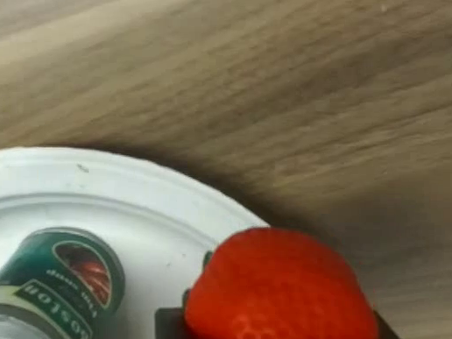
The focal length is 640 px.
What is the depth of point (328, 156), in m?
0.216
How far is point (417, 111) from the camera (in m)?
0.205
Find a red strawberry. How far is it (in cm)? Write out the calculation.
Pixel: (278, 317)
Endpoints: (185, 319), (374, 319)
Size in the image = 374 − 185 = 189 px
Physical size ≈ 4.3 cm
Depth = focal length × physical size / size in the image = 640 × 4.3 / 189 = 14.6 cm
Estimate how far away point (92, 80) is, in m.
0.220
